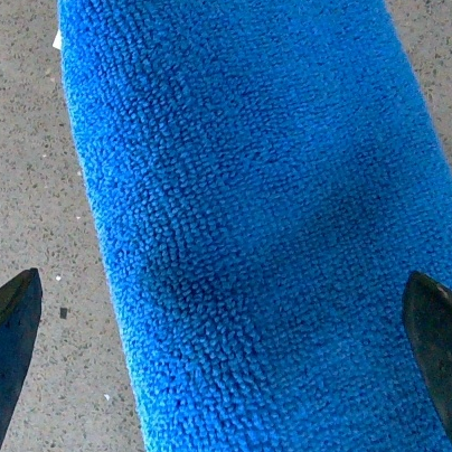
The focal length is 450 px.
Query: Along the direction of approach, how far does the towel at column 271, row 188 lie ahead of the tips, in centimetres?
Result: 2.5
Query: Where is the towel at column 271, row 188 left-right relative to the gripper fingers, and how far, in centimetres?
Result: right: 1.6
